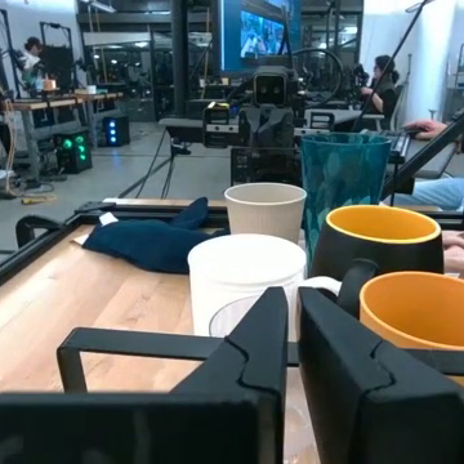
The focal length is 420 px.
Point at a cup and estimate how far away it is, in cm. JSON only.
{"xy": [263, 213], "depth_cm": 38.9}
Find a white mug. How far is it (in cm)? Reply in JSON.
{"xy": [242, 263], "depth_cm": 30.4}
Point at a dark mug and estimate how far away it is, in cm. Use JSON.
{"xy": [380, 240], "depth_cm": 29.5}
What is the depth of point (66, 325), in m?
0.474
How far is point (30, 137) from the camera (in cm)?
437.2
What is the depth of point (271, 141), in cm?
54.3
